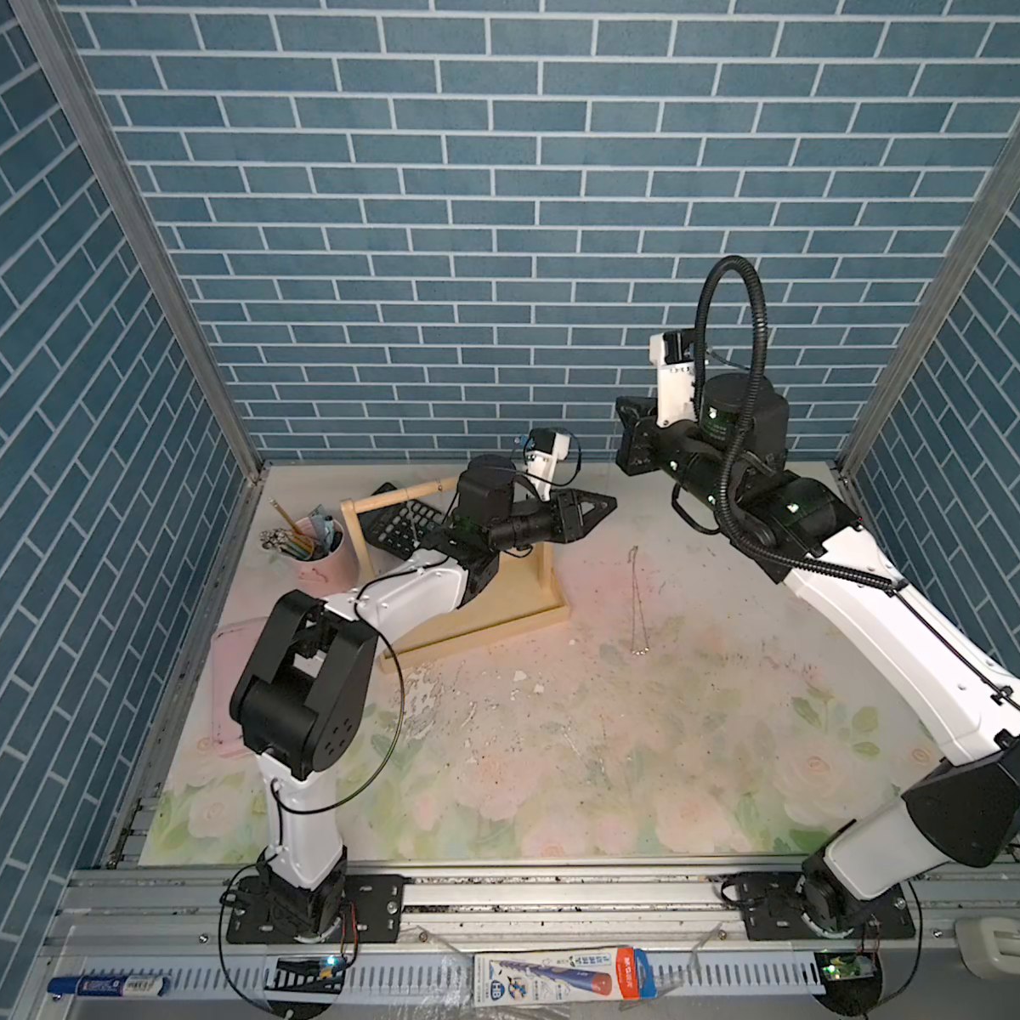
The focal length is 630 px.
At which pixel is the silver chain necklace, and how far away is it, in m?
(639, 633), 0.999 m
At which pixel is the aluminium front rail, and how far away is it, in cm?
(137, 917), 76.6 cm
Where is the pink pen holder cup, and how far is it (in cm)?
(320, 553), 94.4 cm
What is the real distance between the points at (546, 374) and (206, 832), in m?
0.854
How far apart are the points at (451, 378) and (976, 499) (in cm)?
84.5
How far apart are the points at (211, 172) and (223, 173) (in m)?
0.016
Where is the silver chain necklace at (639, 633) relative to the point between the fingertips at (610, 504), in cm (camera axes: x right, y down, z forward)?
6.6, 20.3, 15.1
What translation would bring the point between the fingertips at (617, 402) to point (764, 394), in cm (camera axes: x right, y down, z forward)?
9.3, 3.1, -19.8
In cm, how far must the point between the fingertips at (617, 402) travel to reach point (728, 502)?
23.3
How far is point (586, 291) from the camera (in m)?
0.985
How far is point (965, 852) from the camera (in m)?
0.460
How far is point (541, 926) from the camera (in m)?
0.746
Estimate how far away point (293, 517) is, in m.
0.983
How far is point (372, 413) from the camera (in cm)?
118.7
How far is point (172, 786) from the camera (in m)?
0.852
